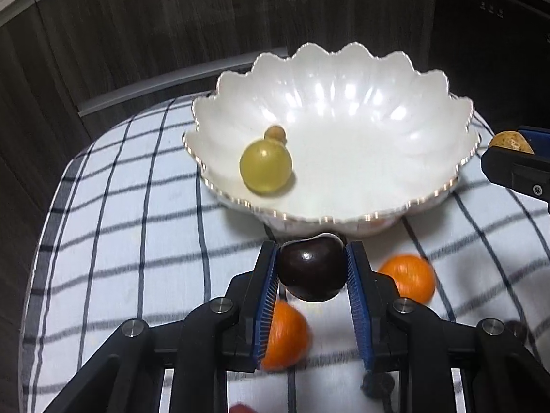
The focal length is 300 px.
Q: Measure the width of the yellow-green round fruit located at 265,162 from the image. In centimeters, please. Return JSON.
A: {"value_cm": 4.6}
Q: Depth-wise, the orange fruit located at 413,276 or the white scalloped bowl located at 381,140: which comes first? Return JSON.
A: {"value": "orange fruit"}
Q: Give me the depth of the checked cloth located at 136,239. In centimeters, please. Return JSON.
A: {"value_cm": 24.8}
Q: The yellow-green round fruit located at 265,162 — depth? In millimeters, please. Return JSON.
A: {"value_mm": 253}
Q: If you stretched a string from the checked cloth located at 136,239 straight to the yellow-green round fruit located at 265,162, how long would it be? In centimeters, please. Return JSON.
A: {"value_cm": 14.9}
